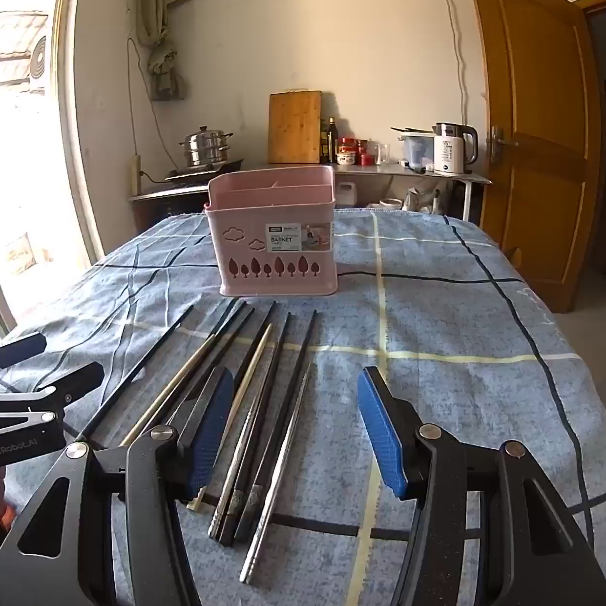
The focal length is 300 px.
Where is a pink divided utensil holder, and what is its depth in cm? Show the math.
Position in the image: (269, 219)
Opposite edges: (211, 233), (332, 230)
Apparent span = sqrt((332 - 211)^2 + (233 - 230)^2) = 121 px
Real span ≈ 13.7 cm
Depth = focal length * real span / apparent span = 300 * 13.7 / 121 = 34.0 cm
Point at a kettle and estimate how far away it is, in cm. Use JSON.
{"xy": [450, 159], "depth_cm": 105.0}
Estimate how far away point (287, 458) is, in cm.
17.6
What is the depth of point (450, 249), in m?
0.441
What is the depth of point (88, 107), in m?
1.010
